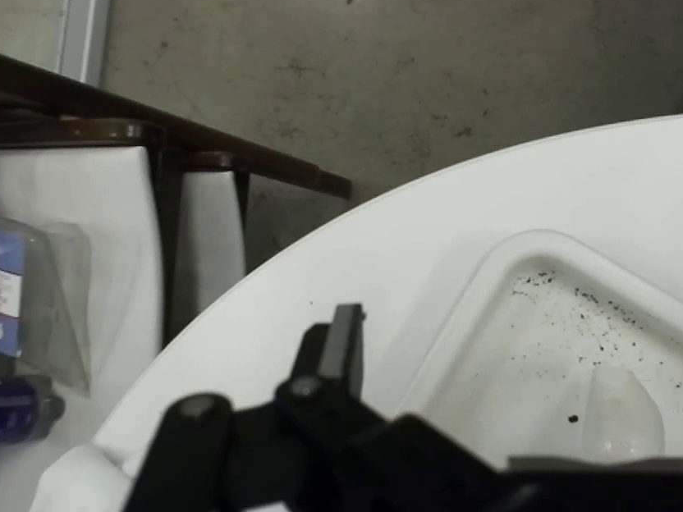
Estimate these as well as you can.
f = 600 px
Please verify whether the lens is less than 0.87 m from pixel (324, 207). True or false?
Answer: False
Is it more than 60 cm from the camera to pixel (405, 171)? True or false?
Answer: True
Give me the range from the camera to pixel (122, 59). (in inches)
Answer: Roughly 58.3 in
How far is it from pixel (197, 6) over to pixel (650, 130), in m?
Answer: Roughly 1.311 m
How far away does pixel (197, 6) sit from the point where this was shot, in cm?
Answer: Roughly 140.5 cm
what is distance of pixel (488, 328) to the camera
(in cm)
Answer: Roughly 30.2 cm
